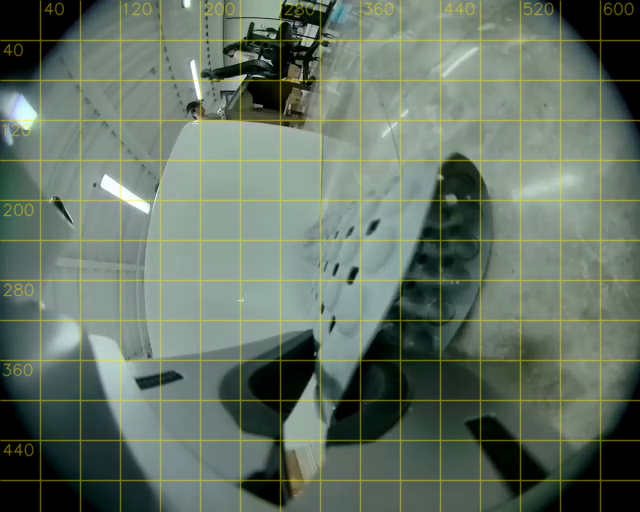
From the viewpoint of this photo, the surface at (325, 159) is 49.1 cm away.
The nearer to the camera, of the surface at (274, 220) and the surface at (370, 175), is the surface at (370, 175).
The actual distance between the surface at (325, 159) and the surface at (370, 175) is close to 33.4 cm.
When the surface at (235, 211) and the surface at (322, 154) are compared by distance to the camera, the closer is the surface at (235, 211).
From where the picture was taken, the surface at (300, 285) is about 47.2 cm away.
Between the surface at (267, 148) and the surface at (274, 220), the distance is 28.1 cm.
